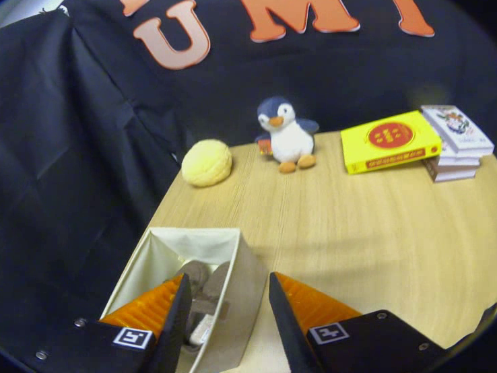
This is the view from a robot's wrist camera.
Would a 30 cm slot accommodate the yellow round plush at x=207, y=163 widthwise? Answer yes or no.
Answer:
yes
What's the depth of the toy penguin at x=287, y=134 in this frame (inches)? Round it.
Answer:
22 in
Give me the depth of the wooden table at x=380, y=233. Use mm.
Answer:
357 mm
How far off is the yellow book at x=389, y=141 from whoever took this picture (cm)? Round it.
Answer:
43 cm
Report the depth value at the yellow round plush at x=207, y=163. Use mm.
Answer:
639 mm
